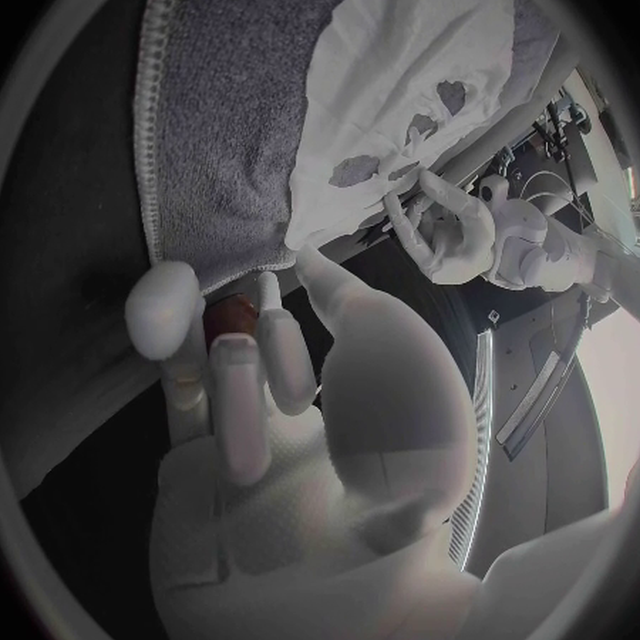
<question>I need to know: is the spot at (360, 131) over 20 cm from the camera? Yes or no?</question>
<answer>No.</answer>
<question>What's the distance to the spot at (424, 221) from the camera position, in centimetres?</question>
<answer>Approx. 22.8 cm.</answer>
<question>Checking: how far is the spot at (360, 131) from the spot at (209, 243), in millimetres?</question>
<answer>Approx. 91 mm.</answer>
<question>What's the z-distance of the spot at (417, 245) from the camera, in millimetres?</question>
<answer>Approx. 219 mm.</answer>
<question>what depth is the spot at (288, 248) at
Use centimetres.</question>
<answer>Approx. 15.8 cm.</answer>
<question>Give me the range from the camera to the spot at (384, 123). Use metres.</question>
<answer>Approx. 0.082 m.</answer>
